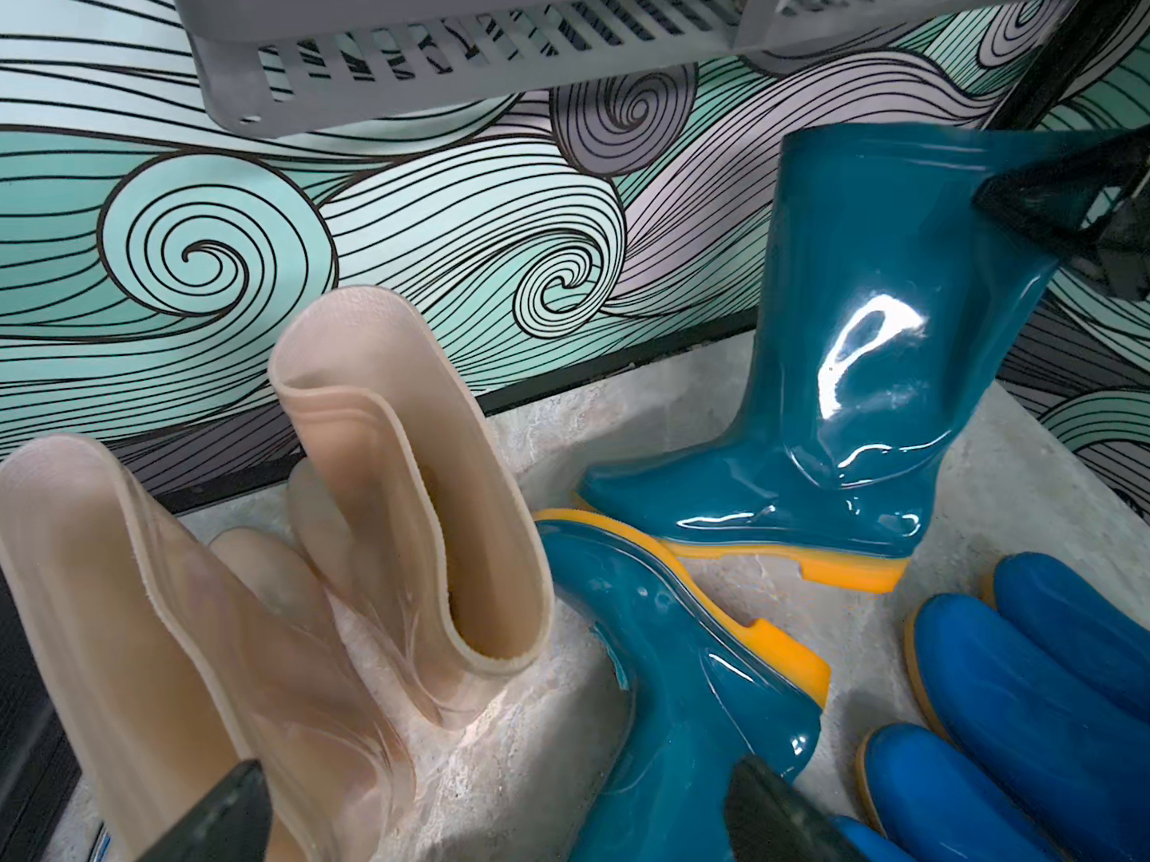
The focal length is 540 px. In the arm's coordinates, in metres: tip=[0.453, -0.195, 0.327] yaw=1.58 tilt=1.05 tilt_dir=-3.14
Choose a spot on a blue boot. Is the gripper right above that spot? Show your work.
Blue boot: at (730, 689)
Where the gripper would land: (493, 824)
Offset right in the image ≈ 0.156 m
Offset up in the image ≈ 0.070 m
Image right, in the arm's axes = (cos(yaw), sin(yaw)) = (cos(1.58), sin(1.58)) = (-0.009, 1.000)
Image up, in the arm's axes = (-sin(yaw), cos(yaw)) = (-1.000, -0.009)
Move = offset right × image right + offset up × image up = 0.156 × (-0.009, 1.000) + 0.070 × (-1.000, -0.009) = (-0.071, 0.155) m
Goal = tip + move = (0.453, -0.195) + (-0.071, 0.155) = (0.382, -0.040) m
Distance to move = √((-0.071)² + 0.155²) = 0.170 m
Lined up (within 0.02 m)? 0.170 ≥ 0.02, so no
